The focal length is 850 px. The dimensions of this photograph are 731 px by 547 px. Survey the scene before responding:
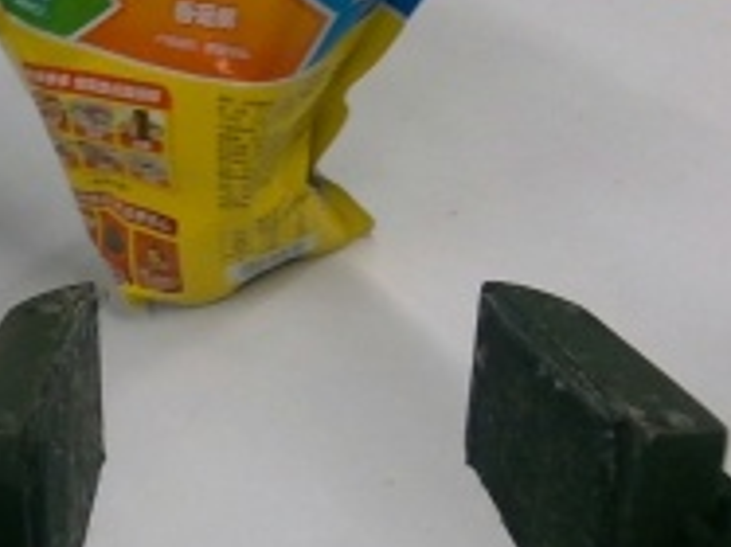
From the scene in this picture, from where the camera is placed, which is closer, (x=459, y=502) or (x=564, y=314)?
(x=564, y=314)

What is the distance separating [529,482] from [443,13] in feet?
1.195

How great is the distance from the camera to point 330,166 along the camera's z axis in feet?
1.167

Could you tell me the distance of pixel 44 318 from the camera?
3.59 inches

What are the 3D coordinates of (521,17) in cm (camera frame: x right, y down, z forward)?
(7.0, -11.9, 41.7)

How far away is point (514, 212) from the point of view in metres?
0.332

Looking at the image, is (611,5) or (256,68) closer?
(256,68)

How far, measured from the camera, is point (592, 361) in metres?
0.086

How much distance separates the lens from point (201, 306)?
0.308 m

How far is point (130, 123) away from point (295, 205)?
0.061m

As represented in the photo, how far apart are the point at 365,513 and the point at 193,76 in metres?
0.136

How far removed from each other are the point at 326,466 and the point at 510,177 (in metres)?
0.143

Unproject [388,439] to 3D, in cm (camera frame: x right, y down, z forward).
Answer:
(0.6, 5.2, 26.9)

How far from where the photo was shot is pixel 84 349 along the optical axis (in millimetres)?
94

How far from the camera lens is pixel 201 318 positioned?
11.99 inches

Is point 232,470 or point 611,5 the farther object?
point 611,5

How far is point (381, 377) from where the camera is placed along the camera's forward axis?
0.285 meters

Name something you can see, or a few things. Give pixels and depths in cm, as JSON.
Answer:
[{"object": "pouch", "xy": [209, 56], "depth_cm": 22.9}]
